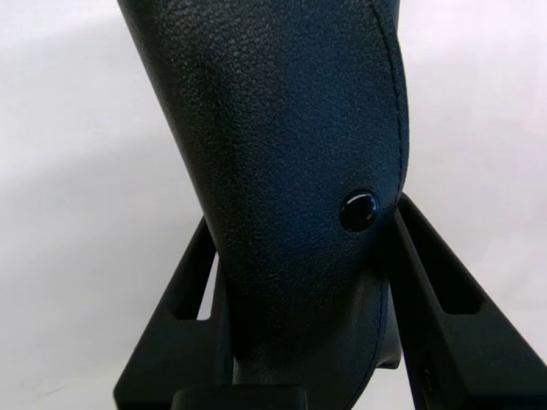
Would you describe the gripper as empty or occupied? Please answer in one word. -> Occupied
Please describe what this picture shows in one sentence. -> The picture shows a black, leather-textured item with a round snap button positioned between two dark gripper jaws against a pale background.
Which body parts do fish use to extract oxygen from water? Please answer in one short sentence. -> Fish use their gills to extract oxygen from water.
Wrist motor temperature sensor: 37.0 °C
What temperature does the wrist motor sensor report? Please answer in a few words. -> 37.0 °C
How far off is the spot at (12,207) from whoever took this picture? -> Estimated at 8.4 inches.
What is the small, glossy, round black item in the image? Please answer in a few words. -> A snap button or stud
